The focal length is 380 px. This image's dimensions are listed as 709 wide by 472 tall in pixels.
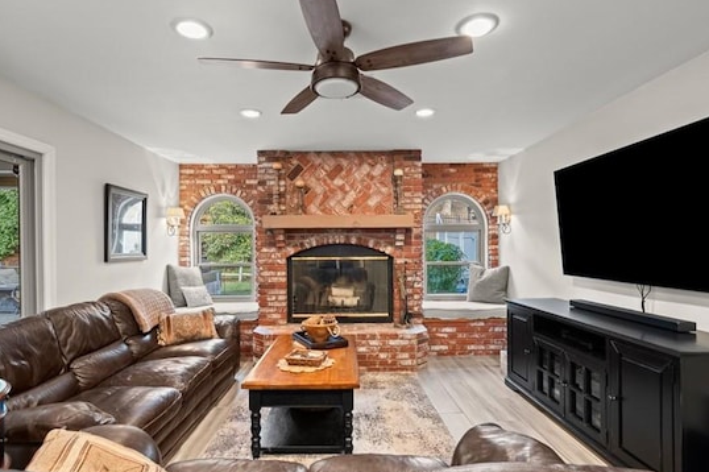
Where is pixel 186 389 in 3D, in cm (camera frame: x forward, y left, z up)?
(248, 112, -102)

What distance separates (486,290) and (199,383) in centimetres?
375

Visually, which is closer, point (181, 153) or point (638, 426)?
point (638, 426)

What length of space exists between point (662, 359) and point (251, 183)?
15.6 ft

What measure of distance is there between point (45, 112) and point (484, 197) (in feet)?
16.2

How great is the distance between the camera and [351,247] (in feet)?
15.4

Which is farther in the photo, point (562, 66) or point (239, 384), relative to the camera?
point (239, 384)

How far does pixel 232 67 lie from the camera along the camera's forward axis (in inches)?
95.0

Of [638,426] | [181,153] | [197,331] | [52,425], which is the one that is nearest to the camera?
[52,425]

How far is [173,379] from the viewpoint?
2.50 m

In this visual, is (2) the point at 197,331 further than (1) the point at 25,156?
Yes

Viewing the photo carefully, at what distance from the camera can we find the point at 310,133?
12.9 feet

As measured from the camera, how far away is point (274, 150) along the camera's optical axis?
4.62 meters

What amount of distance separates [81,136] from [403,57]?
3.03 metres

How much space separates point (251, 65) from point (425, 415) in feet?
9.00

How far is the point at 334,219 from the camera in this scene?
4.49 meters

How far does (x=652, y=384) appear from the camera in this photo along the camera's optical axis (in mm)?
2071

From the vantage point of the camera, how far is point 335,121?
3537 millimetres

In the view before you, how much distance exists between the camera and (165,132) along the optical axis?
3.76 m

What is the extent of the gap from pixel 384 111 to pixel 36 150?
8.97 ft

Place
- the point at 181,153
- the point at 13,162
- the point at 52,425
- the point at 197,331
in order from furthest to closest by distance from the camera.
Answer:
the point at 181,153 → the point at 197,331 → the point at 13,162 → the point at 52,425

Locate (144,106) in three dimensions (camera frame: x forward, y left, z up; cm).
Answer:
(305, 170, 105)

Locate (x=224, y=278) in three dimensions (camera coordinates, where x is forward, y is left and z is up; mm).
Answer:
(5459, 1891, -624)
